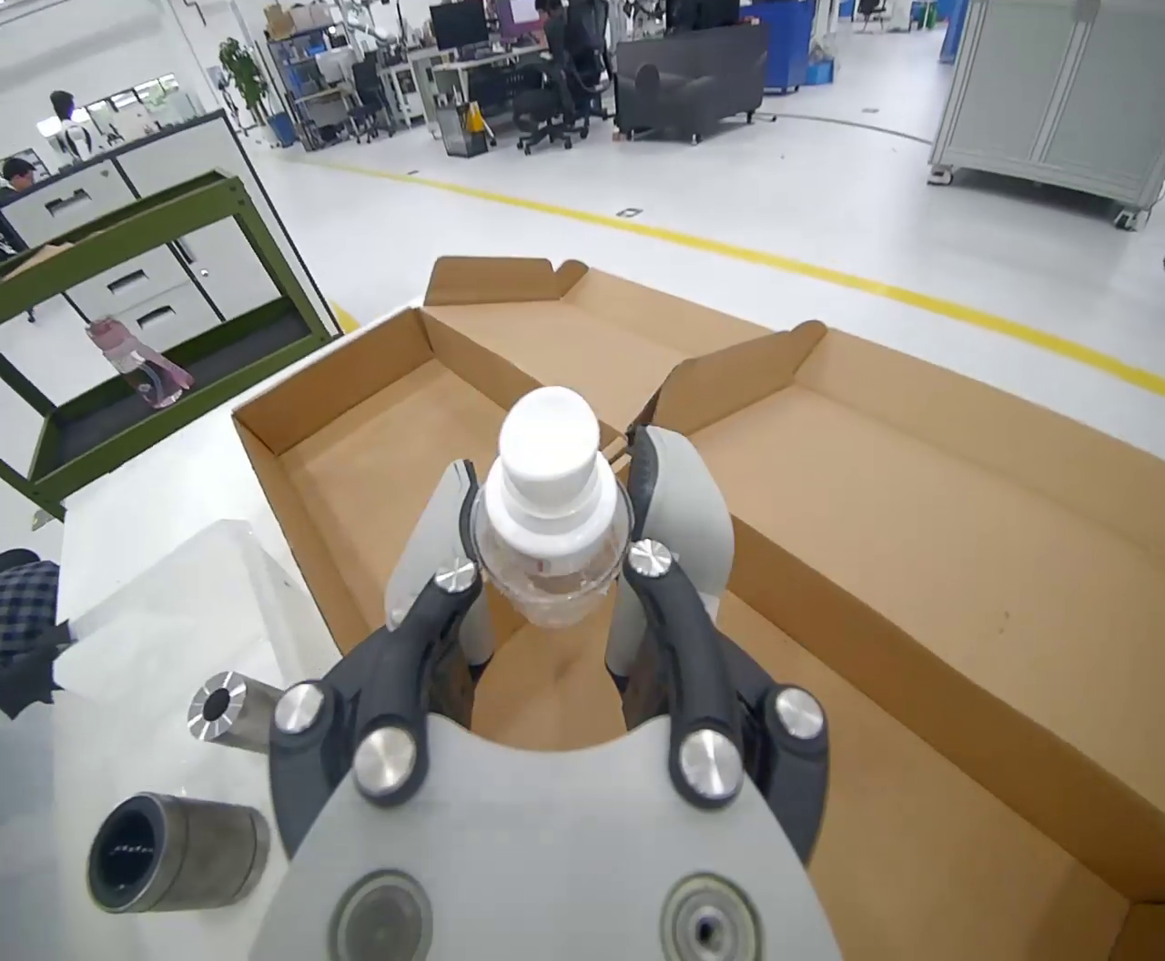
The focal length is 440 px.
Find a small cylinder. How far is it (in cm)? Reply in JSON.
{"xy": [232, 709], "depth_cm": 23.4}
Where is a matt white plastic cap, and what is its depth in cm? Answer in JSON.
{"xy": [552, 491], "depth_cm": 8.1}
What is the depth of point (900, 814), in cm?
18.9
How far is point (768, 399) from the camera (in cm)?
35.0
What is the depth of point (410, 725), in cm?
6.1
